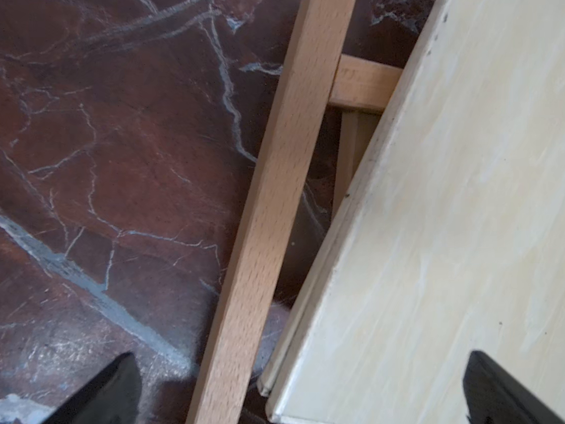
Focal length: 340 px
fingertip-to-easel leg at 280,200 distance: 5.8 centimeters
